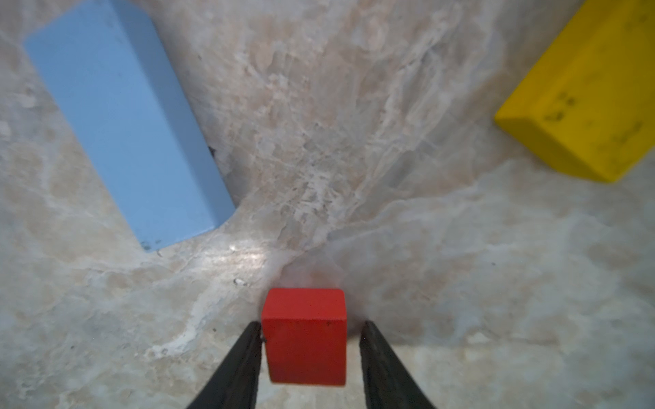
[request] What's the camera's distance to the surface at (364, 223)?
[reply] Maybe 0.082 m.
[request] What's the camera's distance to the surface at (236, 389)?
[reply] Maybe 0.063 m.
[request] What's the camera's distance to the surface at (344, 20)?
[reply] Maybe 0.065 m.
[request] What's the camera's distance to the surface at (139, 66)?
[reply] Maybe 0.058 m.
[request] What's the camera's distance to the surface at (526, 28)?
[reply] Maybe 0.062 m.
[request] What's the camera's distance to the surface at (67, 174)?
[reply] Maybe 0.085 m.
